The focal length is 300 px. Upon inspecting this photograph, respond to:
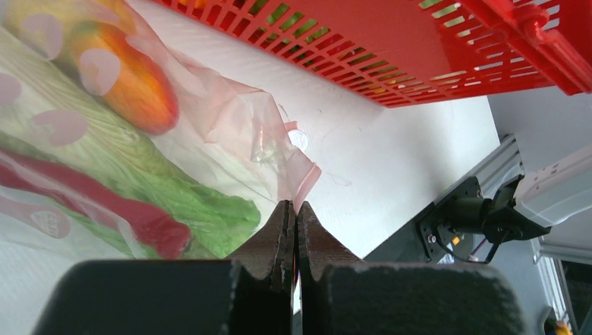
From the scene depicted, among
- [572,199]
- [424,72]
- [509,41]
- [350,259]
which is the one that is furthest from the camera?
[572,199]

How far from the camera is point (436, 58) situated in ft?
0.94

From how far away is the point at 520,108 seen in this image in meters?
0.65

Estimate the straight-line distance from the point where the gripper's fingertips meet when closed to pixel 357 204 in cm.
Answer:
28.3

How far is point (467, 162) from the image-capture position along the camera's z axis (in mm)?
574

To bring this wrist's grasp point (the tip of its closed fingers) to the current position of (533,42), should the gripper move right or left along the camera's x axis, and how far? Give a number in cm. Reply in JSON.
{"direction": "right", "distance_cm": 16.1}

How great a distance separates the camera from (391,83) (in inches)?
14.22

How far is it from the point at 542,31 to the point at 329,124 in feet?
0.80

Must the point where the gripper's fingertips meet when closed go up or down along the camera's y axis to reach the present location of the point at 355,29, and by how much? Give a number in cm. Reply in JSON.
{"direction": "up", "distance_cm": 14.0}

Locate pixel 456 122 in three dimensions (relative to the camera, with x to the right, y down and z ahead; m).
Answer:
(0.292, -0.090, 0.566)

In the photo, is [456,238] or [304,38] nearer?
[304,38]

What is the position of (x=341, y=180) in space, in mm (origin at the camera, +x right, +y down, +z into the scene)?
(53, 14, 409)

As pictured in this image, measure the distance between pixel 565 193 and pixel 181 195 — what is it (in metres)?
0.44

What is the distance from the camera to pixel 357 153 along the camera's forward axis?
0.43 meters

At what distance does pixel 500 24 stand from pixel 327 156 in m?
0.24

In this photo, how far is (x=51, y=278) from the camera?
0.24 meters

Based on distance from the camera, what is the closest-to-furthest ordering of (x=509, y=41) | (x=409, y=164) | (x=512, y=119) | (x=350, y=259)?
(x=350, y=259) < (x=509, y=41) < (x=409, y=164) < (x=512, y=119)

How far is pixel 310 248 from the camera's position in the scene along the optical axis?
8.5 centimetres

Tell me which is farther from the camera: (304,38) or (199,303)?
(304,38)

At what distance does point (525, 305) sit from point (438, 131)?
463mm

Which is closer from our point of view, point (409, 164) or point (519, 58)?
point (519, 58)

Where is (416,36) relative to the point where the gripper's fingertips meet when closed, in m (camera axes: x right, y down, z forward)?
(0.099, -0.132, 0.106)

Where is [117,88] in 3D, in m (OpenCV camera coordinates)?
(-0.137, -0.061, 0.224)

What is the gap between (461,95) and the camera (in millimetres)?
352

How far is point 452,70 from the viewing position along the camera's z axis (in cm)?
30.2

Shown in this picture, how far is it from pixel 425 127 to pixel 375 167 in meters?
0.14

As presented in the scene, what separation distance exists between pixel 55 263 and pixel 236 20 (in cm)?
26.2
